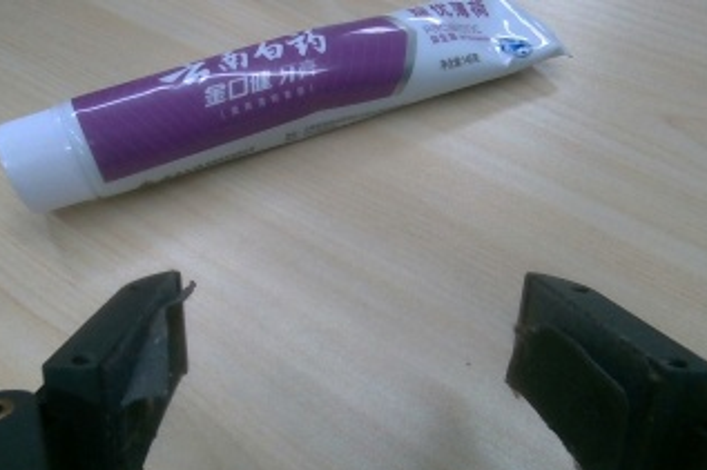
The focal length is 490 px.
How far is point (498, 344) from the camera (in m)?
0.14
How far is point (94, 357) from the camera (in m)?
0.07
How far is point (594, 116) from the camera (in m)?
0.18
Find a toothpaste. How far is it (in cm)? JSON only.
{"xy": [268, 94], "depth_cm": 14.9}
